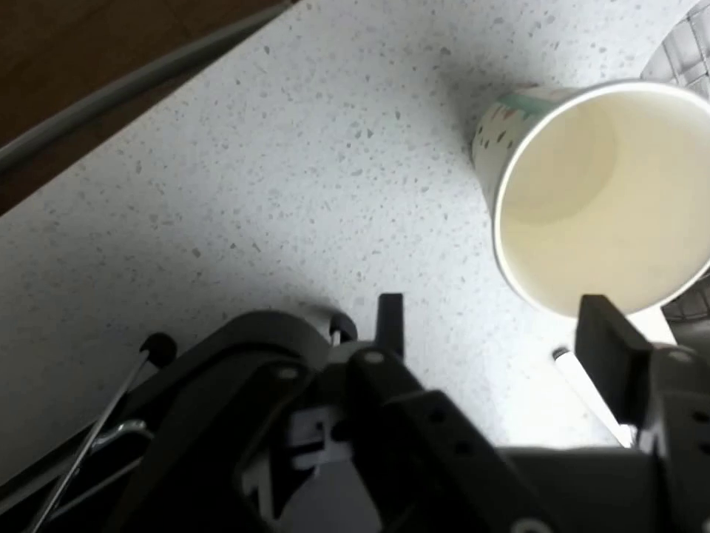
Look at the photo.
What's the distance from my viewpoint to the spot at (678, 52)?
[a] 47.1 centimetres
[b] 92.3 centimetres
a
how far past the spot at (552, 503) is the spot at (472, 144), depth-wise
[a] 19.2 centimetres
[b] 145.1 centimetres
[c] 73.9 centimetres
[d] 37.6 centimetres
a
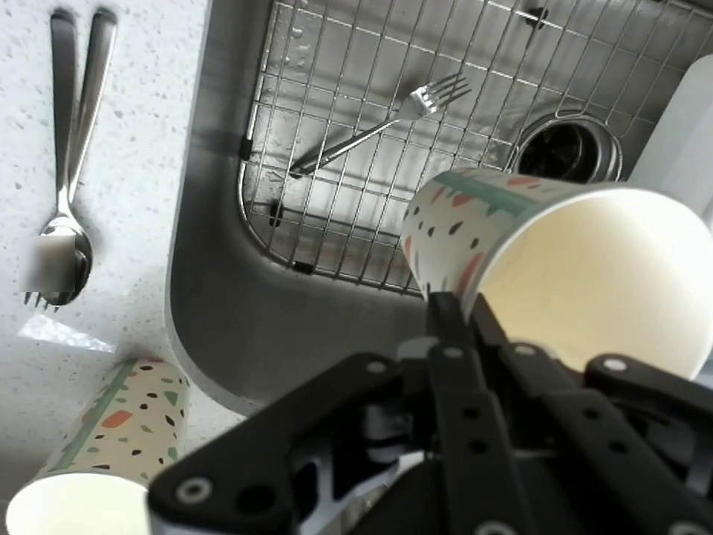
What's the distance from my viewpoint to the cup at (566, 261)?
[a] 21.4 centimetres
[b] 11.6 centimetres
a
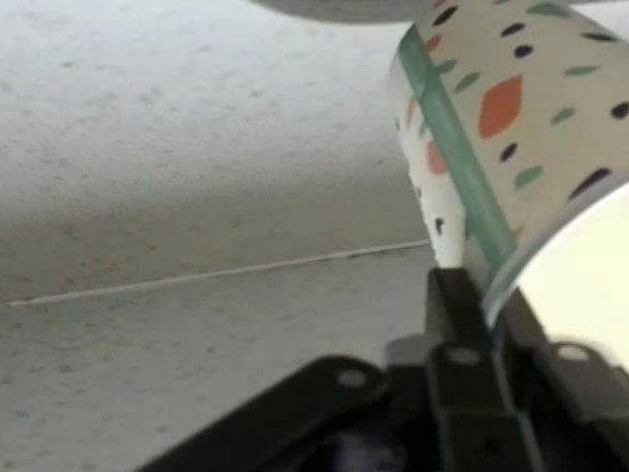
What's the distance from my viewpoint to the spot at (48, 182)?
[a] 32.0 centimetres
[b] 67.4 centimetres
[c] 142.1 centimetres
a
